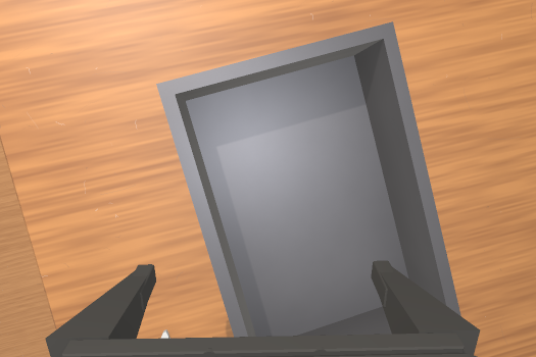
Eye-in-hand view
[request] What's the left-right separation from the fingertips to the bin at (x=309, y=184)?
[reply] About 0.033 meters right, I think.
[request] Operator question: is point (x=59, y=100) to the gripper's left in this view?
[reply] Yes.
[request] vertical gripper-frame offset to point (x=59, y=100)?
[reply] 0.059 meters up in the wrist view.
[request] Point (x=160, y=121) — how much sideways and how much up or down to line up?
[reply] Shift it 0.069 meters left and 0.043 meters up.
[request] Question for the scene: gripper goes 0.06 meters ahead in its facing direction — is the bin at (x=309, y=184) still beyond it?
[reply] Yes.
[request] Is point (x=13, y=172) right of the gripper or left of it?
[reply] My answer: left.
